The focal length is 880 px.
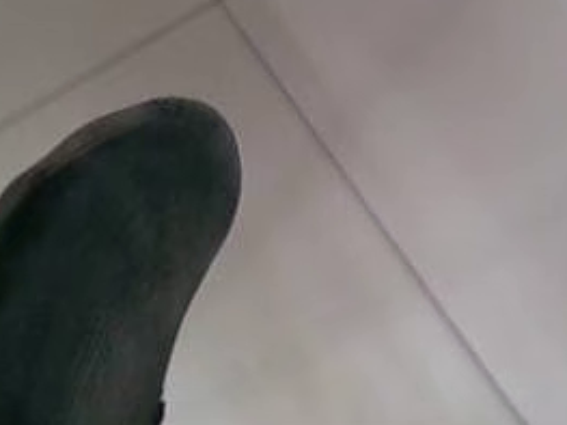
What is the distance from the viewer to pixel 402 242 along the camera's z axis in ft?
2.473

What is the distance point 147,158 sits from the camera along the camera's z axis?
8.7 centimetres

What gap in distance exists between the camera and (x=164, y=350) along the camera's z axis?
0.093m

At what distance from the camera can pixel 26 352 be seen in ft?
0.220

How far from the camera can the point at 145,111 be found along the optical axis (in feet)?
0.312

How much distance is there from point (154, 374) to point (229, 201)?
0.081 feet

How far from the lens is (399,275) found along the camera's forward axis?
0.745 metres

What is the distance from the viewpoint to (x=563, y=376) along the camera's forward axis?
0.705 meters

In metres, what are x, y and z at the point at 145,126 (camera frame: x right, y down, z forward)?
(-0.014, -0.009, 0.091)

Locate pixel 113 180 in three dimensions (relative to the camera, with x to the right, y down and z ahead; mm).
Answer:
(-15, -3, 81)

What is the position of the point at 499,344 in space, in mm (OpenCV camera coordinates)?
(177, 108, 718)

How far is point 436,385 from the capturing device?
71.5 cm

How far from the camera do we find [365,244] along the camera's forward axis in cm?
75.6
